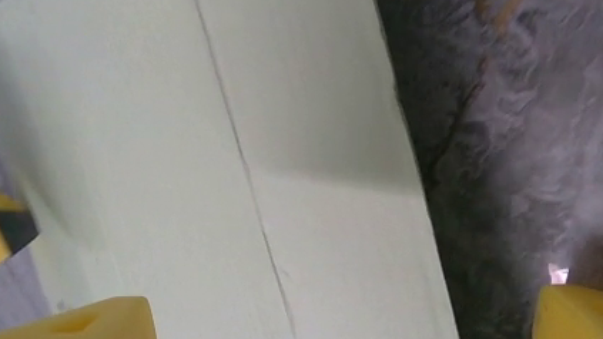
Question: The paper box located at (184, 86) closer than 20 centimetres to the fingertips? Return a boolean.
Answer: True

